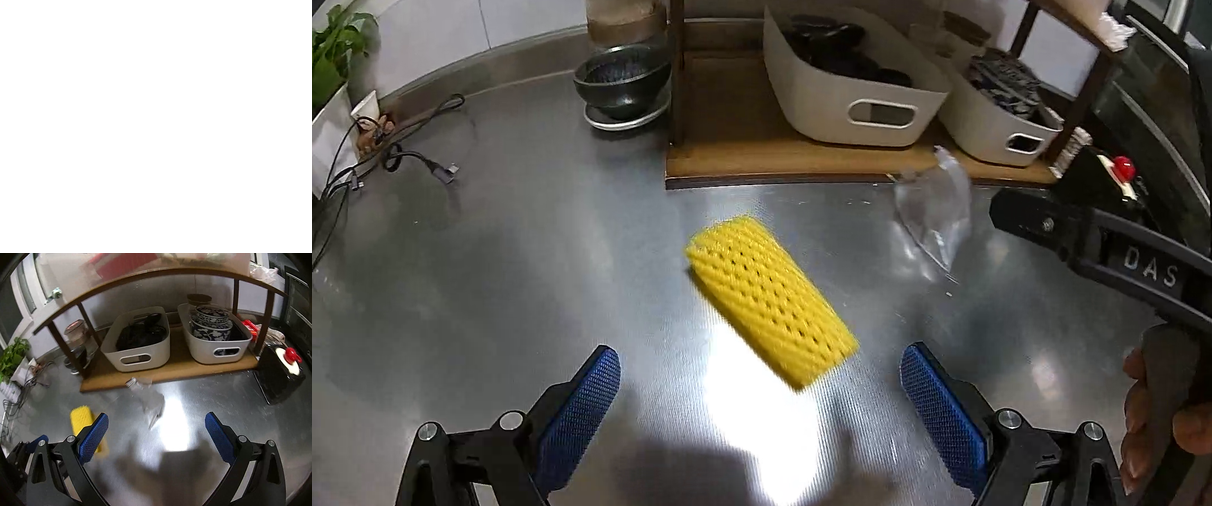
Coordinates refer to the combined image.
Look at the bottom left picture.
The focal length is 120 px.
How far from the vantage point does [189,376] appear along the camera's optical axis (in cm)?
22.5

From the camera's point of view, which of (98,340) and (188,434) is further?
(98,340)

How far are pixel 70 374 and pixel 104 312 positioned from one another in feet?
0.77

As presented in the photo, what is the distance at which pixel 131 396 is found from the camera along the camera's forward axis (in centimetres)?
22.8

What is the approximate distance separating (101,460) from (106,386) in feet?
0.51

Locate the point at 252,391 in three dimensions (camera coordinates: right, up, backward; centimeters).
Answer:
(19.1, -2.1, -18.0)

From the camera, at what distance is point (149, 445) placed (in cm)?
16.5

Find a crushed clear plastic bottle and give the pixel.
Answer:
(149, 398)

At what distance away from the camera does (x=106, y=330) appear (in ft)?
1.21

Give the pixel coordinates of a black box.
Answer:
(281, 377)

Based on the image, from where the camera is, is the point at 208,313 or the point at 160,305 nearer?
the point at 208,313

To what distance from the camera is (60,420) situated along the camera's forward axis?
215 millimetres

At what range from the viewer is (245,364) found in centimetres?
21.2

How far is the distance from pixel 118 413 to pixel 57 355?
47.7 centimetres

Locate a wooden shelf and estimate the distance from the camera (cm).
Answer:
(175,371), 23.6 cm

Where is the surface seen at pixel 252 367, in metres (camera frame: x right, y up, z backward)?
(0.218, 0.030, -0.204)

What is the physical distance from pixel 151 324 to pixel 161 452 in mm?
318

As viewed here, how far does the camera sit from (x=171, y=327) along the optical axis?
0.35m

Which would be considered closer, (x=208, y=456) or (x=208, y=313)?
(x=208, y=456)

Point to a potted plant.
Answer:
(11, 356)

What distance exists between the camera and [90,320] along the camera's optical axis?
34.3 cm
